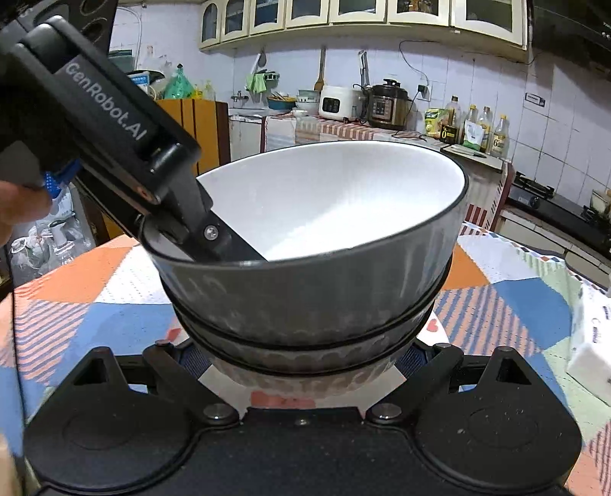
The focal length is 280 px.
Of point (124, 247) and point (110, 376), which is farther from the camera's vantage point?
point (124, 247)

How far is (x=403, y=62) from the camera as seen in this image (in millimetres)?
1243

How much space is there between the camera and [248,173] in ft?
0.478

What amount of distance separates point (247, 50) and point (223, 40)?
10.42 inches

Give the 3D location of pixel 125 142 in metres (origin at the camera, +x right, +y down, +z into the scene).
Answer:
(-0.046, -0.032, 0.059)

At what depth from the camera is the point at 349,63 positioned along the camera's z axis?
4.732ft

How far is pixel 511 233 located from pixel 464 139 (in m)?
0.557

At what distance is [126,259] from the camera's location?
336 millimetres

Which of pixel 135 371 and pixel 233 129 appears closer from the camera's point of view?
pixel 135 371

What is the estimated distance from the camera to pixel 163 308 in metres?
0.268

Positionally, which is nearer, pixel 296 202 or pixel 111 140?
pixel 111 140

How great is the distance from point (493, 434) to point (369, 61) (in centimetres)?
186.5

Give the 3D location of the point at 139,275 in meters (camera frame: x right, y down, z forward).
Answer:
(-0.198, 0.012, 0.309)

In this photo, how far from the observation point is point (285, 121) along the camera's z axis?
1.457 m

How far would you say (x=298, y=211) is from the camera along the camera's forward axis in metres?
0.157

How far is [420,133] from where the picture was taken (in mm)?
1357

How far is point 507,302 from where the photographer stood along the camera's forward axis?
0.282 meters

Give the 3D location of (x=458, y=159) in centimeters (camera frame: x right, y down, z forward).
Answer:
(63.7, -42.9, 96.9)

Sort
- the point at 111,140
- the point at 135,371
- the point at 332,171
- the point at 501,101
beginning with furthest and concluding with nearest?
the point at 501,101 > the point at 332,171 > the point at 135,371 > the point at 111,140

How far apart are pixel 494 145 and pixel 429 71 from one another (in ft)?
1.763

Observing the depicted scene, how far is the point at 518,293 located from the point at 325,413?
36.8cm

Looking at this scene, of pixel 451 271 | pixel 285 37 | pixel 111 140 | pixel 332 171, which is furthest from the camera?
pixel 285 37

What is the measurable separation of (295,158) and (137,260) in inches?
11.40
